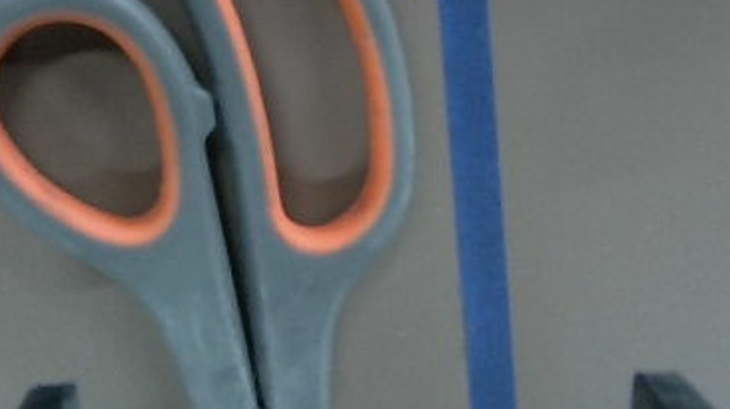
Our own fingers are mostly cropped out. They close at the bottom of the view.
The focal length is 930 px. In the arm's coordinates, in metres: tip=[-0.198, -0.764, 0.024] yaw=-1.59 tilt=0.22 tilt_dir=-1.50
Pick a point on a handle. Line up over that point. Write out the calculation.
Handle: at (302, 266)
Going straight down, the gripper lands at: (330, 374)
Gap right in the picture ≈ -0.006 m
Gap up in the picture ≈ 0.022 m
Picture right, in the arm's axes = (cos(yaw), sin(yaw)) = (cos(-1.59), sin(-1.59)) = (-0.019, -1.000)
Picture up, in the arm's axes = (-sin(yaw), cos(yaw)) = (1.000, -0.019)
Move = gap right · picture right + gap up · picture up = -0.006 · (-0.019, -1.000) + 0.022 · (1.000, -0.019) = (0.022, 0.006) m
New position = tip + move = (-0.198, -0.764) + (0.022, 0.006) = (-0.176, -0.758) m
Distance to move = √(0.022² + 0.006²) = 0.023 m
Already lined up (within 0.02 m)? 0.023 ≥ 0.02, so no
